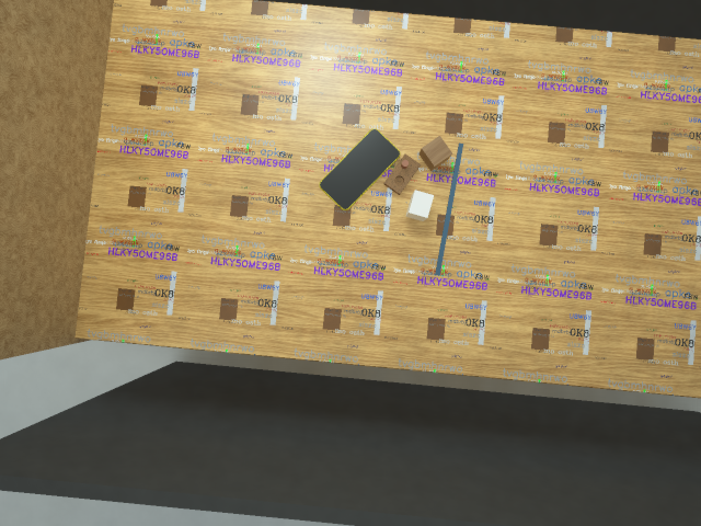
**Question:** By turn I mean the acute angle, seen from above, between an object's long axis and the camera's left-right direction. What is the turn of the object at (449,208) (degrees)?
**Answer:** 79

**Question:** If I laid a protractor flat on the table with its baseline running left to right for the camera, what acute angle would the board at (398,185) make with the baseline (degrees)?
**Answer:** 54

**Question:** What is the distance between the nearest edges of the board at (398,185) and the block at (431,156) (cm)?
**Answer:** 1

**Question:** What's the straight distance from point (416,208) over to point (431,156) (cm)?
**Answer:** 10

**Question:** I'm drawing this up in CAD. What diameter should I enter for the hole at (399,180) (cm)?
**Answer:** 2

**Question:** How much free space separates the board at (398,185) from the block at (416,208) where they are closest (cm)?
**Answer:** 2

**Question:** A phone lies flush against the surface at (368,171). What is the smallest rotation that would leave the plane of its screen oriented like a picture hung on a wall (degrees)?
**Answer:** 90

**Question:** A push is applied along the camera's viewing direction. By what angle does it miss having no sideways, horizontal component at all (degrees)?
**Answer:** 2

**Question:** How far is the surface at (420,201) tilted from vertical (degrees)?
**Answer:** 89

